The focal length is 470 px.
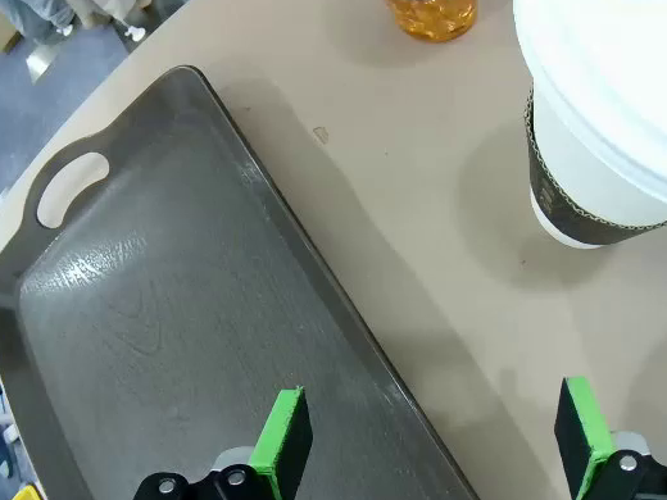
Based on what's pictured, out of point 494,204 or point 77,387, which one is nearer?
point 494,204

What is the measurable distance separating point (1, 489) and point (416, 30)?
2.333 m

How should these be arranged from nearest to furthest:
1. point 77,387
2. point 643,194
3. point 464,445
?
1. point 643,194
2. point 464,445
3. point 77,387

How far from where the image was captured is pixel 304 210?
274 millimetres

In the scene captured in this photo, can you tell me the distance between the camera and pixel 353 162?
26.9 cm

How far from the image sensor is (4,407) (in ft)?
4.943

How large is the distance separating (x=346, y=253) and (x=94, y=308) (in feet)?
0.646

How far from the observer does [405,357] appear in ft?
0.794

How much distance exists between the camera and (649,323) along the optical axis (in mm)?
203

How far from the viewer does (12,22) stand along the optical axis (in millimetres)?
1647

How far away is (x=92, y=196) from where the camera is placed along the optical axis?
1.080ft

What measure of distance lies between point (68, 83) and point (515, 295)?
6.725 feet

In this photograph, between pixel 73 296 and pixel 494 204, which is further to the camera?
pixel 73 296

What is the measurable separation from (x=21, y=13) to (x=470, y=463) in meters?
2.410

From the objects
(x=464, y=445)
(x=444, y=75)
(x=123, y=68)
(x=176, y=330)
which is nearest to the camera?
(x=464, y=445)

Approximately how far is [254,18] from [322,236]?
0.177 meters

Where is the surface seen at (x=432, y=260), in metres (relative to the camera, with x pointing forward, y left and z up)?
(0.246, -0.053, -0.006)

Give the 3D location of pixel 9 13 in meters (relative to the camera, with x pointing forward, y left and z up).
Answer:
(1.586, 1.491, 1.117)

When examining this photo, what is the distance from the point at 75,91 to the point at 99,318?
178.2 centimetres

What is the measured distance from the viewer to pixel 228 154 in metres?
0.293

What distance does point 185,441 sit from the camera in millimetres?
271

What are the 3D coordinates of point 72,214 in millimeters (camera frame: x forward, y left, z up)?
(332, 209, 29)

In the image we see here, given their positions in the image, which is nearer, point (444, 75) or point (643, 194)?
point (643, 194)
